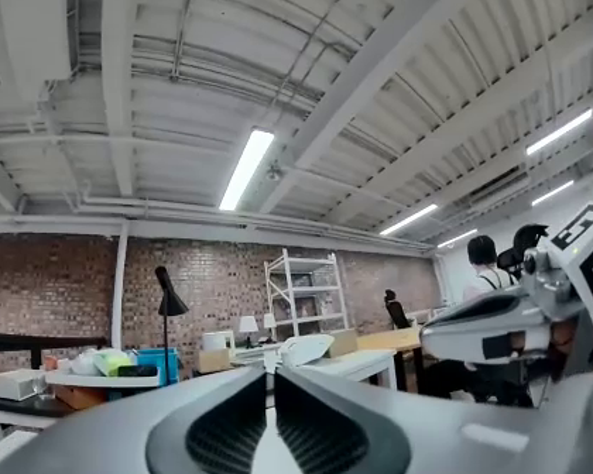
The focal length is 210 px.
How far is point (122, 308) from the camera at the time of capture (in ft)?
6.64

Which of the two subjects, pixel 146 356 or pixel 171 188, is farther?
pixel 171 188

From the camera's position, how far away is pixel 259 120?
2.12 meters

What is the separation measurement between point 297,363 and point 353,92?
2.06m

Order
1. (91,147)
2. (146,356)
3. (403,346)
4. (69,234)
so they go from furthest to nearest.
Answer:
(69,234), (91,147), (403,346), (146,356)

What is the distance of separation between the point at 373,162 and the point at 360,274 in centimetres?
251.7

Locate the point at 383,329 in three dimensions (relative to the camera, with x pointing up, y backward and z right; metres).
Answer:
(-1.987, -4.382, 1.970)

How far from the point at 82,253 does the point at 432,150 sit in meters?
4.89

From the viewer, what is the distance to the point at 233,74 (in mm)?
1604

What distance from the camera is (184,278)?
2640 millimetres

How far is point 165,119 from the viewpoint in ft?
5.83

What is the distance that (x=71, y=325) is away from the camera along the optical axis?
1.57 metres

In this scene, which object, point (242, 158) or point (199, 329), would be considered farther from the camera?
point (199, 329)

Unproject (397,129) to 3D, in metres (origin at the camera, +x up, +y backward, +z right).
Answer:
(1.370, -2.542, 1.290)

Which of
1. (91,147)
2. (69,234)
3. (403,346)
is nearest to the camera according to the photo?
(403,346)

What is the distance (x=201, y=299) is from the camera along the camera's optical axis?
2.64 meters

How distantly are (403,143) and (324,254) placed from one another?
96.09 inches

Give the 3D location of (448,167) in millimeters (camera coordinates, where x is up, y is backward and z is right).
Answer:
(1243, -3374, 2631)

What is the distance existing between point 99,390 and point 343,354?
116.5 cm

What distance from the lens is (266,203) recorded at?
3.00 metres

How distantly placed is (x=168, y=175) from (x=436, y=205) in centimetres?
425.3

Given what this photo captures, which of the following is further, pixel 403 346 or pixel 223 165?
pixel 223 165

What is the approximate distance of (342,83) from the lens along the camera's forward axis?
5.771 feet
